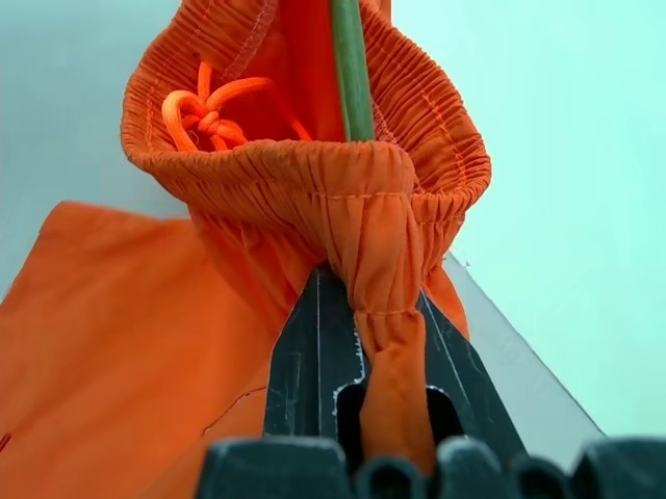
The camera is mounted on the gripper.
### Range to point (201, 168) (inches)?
It's 3.5 inches away.

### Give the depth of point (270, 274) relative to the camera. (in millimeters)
Point (270, 274) sits about 118 millimeters away.

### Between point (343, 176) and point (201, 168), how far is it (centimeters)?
Roughly 3.9 centimeters in a straight line.

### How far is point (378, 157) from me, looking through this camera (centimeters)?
About 6.4 centimeters.

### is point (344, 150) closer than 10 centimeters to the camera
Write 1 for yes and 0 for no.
1

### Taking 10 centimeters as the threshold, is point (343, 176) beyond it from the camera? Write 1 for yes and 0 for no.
0

